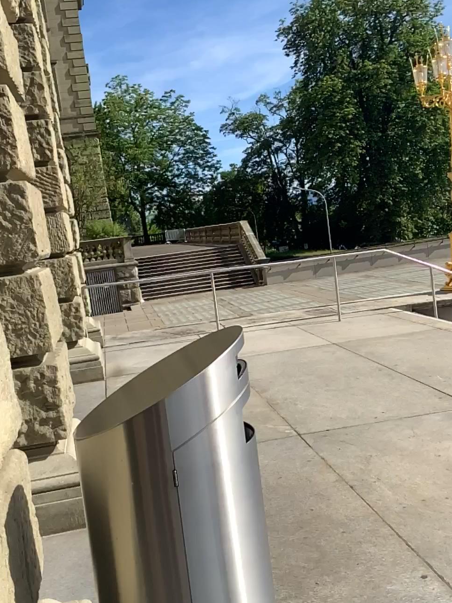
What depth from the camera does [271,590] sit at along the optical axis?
313 cm

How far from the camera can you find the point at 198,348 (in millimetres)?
2126

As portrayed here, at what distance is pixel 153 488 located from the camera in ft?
6.19

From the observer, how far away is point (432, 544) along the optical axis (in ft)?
11.0

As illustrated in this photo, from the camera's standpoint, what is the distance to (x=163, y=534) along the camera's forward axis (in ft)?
6.22

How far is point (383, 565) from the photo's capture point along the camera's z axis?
3.22 metres

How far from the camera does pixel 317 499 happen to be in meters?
4.05

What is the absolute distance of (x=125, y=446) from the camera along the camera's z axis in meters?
1.87

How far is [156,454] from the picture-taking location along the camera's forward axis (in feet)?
6.17
